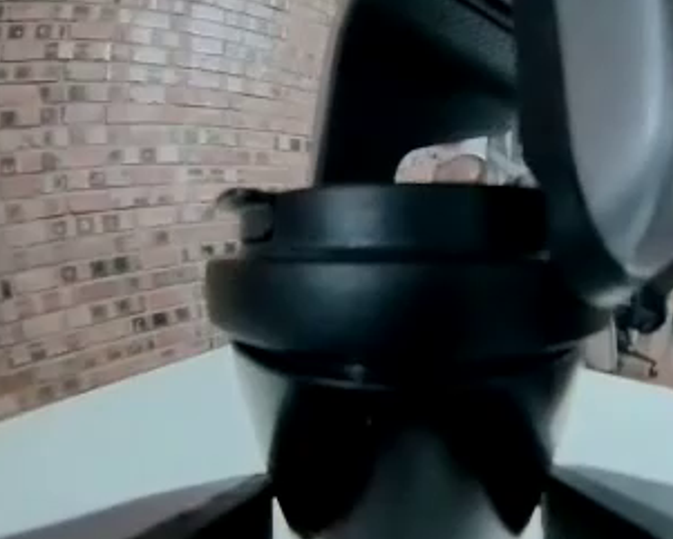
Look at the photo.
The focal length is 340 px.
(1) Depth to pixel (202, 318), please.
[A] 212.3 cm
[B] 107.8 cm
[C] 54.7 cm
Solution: B
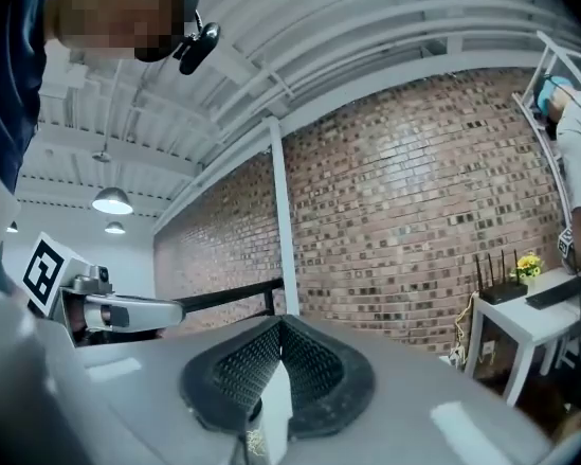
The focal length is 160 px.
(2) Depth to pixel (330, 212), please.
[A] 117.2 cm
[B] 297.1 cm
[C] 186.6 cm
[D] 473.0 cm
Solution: A
